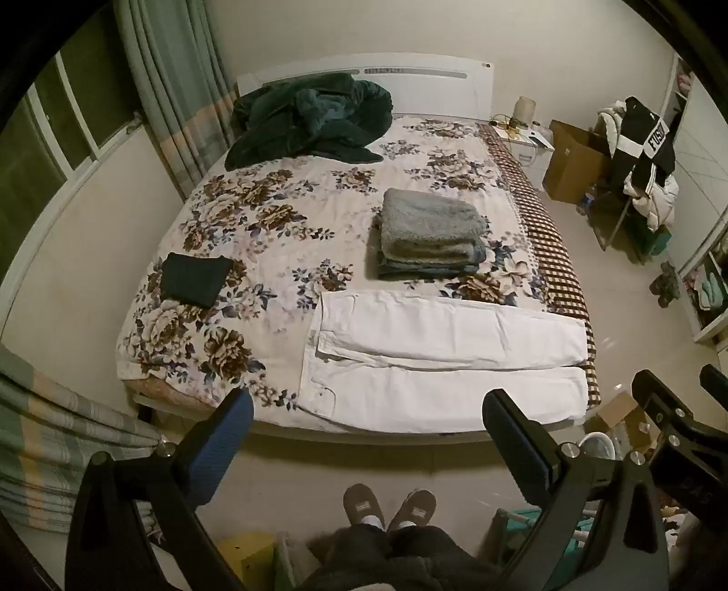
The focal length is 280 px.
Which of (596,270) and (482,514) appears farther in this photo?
(596,270)

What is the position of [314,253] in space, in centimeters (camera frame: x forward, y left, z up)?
(94.0, 17.7, 18.9)

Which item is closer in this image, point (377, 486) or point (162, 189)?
point (377, 486)

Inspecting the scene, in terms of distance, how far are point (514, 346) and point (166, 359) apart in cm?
111.1

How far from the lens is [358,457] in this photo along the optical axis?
3.340 ft

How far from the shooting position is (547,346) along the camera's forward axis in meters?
0.712

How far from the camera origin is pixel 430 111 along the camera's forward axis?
1635 mm

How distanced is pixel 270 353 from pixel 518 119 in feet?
7.575

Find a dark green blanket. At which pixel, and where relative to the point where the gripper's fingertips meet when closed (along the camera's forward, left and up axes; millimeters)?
(310, 118), offset (1031, 282, 997)

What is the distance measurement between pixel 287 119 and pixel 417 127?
0.813 meters

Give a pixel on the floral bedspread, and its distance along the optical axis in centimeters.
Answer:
(255, 214), 108.1 centimeters

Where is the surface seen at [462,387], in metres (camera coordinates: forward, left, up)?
(0.694, -0.257, -0.208)

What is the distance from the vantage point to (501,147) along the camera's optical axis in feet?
4.363

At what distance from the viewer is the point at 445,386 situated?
699 millimetres

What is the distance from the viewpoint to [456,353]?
72.7 centimetres

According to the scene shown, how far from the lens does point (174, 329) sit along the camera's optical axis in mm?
820

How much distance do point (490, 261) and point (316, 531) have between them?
1.233 metres

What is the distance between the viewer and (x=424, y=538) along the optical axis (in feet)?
1.672

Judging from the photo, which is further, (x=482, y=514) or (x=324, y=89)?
(x=324, y=89)
